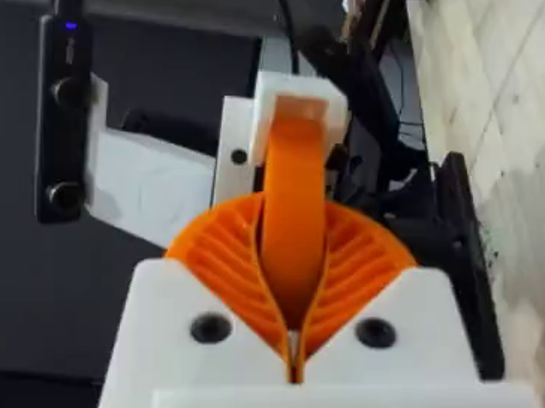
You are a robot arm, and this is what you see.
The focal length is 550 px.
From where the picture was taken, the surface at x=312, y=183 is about 0.150 m away.
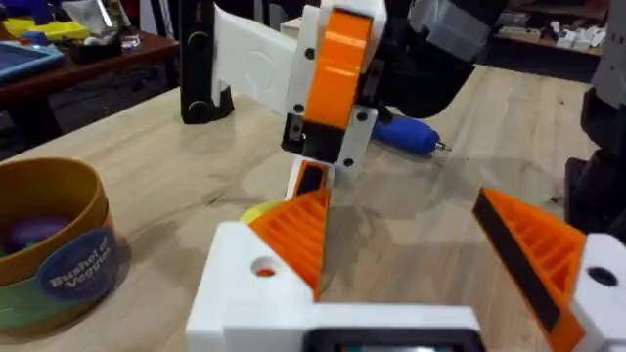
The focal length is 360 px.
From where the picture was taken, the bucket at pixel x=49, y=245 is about 0.254 m away.
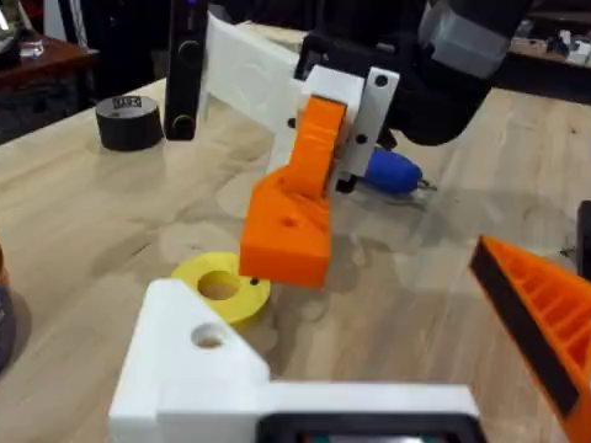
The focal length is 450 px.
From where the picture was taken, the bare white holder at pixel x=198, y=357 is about 0.126 m away.
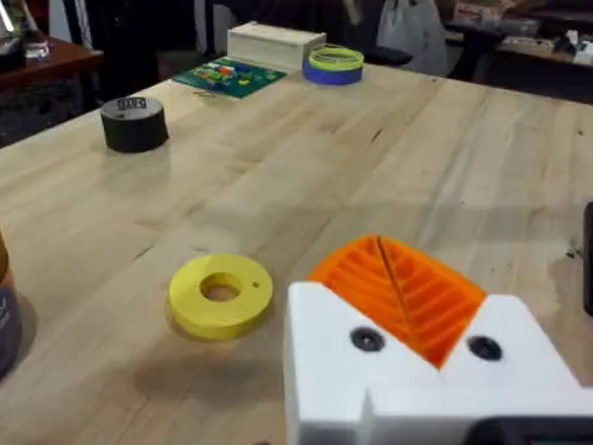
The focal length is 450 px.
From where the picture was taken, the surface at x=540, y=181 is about 0.605 m away.
